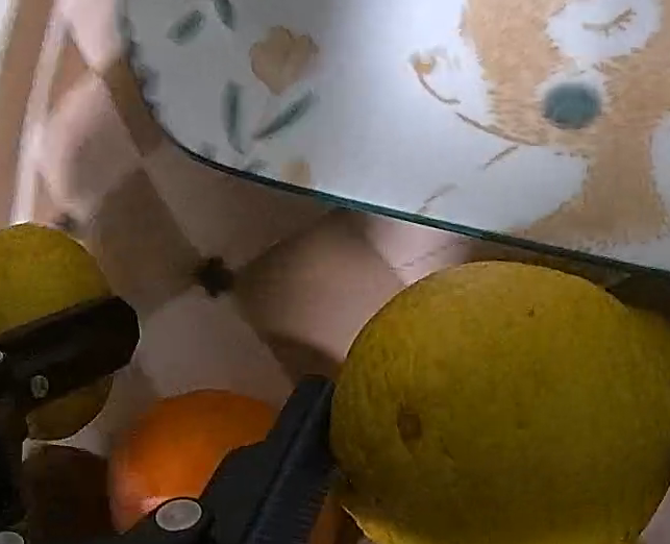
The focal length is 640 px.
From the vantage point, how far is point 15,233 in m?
0.162

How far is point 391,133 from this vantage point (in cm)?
15.0

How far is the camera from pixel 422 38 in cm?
15.2

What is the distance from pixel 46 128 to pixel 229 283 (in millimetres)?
124

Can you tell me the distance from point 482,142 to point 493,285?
5.0 centimetres

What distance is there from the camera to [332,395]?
0.110m

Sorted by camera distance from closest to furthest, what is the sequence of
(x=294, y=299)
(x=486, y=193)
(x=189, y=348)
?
(x=486, y=193), (x=294, y=299), (x=189, y=348)

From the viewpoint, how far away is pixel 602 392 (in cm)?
9.0

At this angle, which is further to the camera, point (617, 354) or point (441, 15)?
point (441, 15)

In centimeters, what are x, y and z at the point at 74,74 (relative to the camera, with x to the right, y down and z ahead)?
(-11.1, -7.6, 24.0)

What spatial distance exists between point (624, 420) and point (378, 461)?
3.9 cm

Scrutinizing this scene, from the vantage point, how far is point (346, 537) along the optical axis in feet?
0.592

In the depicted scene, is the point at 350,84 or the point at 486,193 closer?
the point at 486,193

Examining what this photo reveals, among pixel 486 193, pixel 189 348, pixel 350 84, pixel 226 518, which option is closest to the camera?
pixel 226 518

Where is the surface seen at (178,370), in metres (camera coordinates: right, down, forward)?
(-0.053, 0.033, 0.211)

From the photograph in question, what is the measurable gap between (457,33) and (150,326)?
0.458 feet

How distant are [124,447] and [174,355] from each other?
4.9 cm

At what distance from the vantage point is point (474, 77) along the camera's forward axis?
5.68 inches

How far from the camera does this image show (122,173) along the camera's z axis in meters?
0.222

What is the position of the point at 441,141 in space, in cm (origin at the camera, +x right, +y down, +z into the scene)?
(2.4, -3.0, 14.4)

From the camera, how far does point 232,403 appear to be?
166mm

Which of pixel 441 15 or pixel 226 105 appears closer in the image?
pixel 441 15

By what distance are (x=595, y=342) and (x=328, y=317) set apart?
95mm
